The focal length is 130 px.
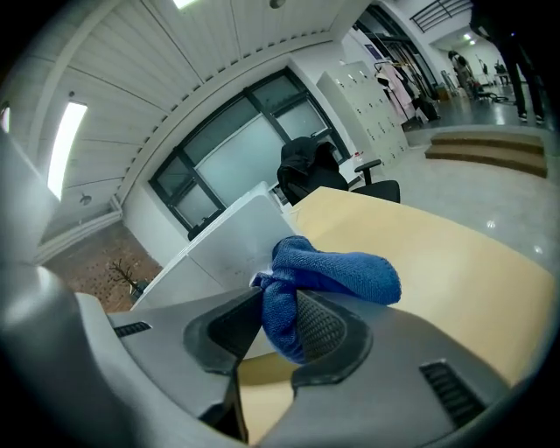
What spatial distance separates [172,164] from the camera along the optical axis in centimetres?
223.4

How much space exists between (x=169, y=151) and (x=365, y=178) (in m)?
3.277

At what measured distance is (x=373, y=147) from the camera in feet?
5.526

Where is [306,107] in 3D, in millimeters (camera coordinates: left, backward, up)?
(-580, -2081, 2260)

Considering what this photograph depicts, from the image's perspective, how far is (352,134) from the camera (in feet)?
6.170

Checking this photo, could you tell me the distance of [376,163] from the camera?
89.3 centimetres

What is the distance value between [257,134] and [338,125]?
5.054 feet

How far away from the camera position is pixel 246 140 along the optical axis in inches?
89.17

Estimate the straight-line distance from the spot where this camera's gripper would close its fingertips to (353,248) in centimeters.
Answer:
29.1

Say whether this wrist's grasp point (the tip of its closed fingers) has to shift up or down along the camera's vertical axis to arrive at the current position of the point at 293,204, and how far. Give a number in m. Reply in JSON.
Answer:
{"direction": "up", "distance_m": 0.193}

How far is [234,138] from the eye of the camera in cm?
222.9

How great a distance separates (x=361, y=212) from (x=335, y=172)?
33.15 inches

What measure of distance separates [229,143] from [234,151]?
19.0 cm

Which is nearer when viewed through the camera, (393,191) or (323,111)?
(393,191)

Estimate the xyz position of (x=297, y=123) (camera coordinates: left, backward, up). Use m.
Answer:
(-0.385, -2.191, 1.899)

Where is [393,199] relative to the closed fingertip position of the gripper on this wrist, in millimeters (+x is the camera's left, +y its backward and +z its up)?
(-832, -650, 212)

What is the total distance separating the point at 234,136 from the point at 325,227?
2604 millimetres

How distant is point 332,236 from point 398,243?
0.661 ft

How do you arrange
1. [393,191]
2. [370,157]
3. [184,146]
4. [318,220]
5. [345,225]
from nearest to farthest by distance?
[345,225] < [318,220] < [393,191] < [370,157] < [184,146]

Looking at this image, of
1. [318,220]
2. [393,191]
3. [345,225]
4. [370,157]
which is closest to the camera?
[345,225]

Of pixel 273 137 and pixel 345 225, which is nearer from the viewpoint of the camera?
pixel 345 225

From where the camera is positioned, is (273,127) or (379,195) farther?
(273,127)

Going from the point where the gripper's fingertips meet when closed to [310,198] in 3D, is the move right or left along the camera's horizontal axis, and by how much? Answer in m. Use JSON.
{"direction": "right", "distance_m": 0.221}

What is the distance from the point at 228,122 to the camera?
2.150 metres

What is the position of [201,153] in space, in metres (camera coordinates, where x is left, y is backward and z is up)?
(1.528, -2.298, 1.396)

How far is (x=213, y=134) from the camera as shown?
7.200 feet

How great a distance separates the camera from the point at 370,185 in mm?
1033
